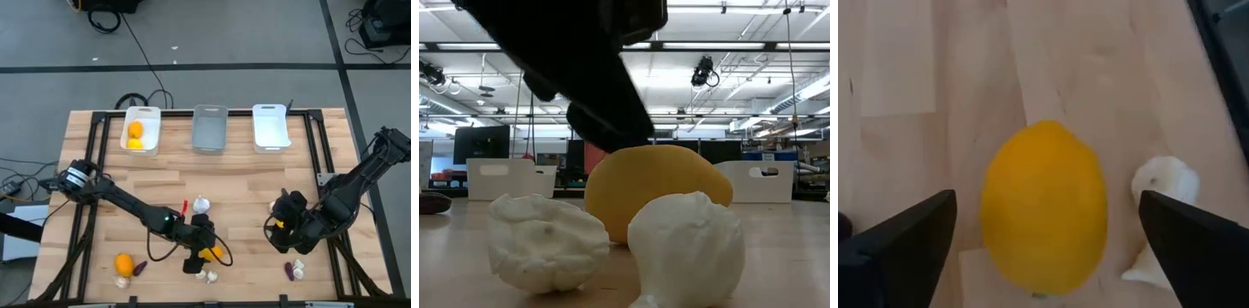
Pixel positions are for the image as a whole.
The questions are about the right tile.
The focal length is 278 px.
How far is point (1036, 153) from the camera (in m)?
0.109
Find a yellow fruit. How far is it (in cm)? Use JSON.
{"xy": [1044, 208], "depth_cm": 10.2}
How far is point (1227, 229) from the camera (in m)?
0.073
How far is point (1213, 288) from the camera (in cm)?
7.1
